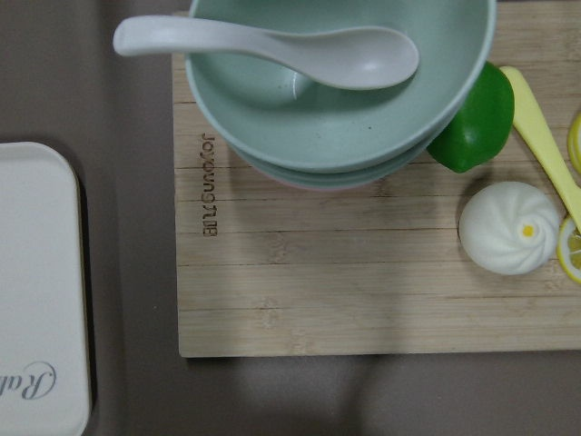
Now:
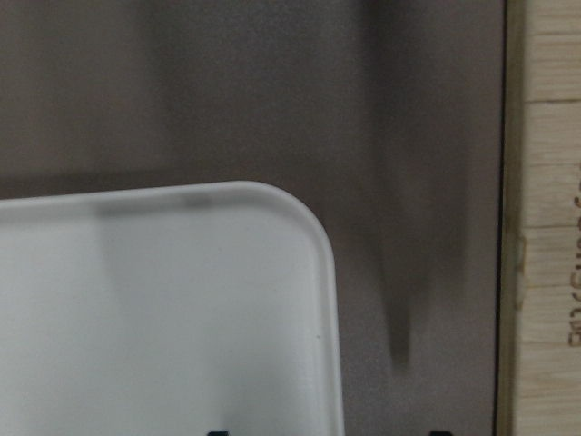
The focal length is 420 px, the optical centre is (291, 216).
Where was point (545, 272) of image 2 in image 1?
[187, 193]
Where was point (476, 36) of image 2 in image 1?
[163, 72]
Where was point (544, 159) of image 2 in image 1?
[183, 132]
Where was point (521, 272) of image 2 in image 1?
[175, 193]
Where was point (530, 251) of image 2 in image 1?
[178, 181]
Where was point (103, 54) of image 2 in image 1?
out of view
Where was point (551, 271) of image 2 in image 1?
[190, 192]
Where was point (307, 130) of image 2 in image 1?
[74, 119]
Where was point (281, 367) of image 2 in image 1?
[57, 254]
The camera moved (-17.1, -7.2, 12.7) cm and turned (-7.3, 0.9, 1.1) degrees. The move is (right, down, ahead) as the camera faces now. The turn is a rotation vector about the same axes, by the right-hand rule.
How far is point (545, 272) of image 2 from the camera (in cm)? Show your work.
In image 1: (187, 193)
Lens distortion: small
Corrected for the turn = (187, 193) rotated by (7.3, -0.9, -1.1) degrees = (177, 141)
Shift in x = 177 − 545 = -368 px
Pixels from centre = 177 − 291 = -114 px
Depth = (focal length × move right − pixels from centre × move ahead) / shift = (420 × (-17.1) − (-114) × 12.7) / (-368) = (-7182 − (-1447.8)) / (-368) = -5734.2 / (-368) = 15.6 cm
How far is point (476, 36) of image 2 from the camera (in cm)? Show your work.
In image 1: (163, 72)
Lens distortion: small
Corrected for the turn = (163, 72) rotated by (7.3, -0.9, -1.1) degrees = (145, 11)
Shift in x = 145 − 476 = -331 px
Pixels from centre = 145 − 291 = -146 px
Depth = (focal length × move right − pixels from centre × move ahead) / shift = (420 × (-17.1) − (-146) × 12.7) / (-331) = (-7182 − (-1854.2)) / (-331) = -5327.8 / (-331) = 16.1 cm
